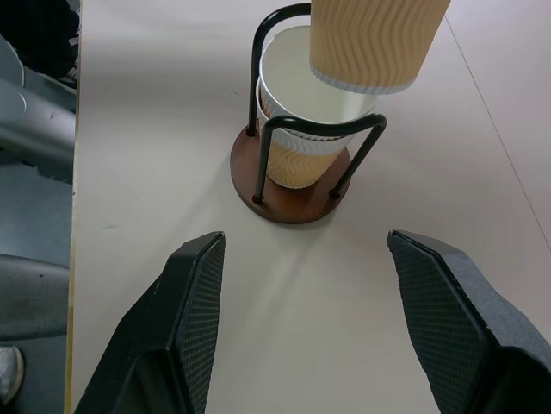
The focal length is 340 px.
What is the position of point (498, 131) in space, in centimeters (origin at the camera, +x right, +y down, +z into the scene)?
(22.9, -7.7, 34.2)

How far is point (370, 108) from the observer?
0.621 feet

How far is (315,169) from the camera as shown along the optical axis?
0.24 metres

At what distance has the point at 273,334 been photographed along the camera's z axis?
255mm

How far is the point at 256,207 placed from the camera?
276mm

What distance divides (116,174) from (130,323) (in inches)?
9.67

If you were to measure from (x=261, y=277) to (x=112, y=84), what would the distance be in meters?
0.22

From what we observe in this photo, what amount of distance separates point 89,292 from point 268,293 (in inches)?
5.24

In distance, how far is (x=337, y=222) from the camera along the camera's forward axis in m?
0.29

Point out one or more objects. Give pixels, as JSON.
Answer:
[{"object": "cup nested", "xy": [301, 111]}, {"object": "wire cup holder", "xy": [289, 194]}]

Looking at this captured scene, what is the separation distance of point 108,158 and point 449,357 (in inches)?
11.31

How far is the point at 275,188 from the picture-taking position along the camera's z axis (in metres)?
0.28

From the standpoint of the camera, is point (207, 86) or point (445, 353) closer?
point (445, 353)

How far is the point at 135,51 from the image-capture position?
32.7 cm

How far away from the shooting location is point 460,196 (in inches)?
12.25

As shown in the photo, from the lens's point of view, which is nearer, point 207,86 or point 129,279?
point 129,279

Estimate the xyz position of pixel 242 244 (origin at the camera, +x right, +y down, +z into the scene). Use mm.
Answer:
(-24, 30, 275)
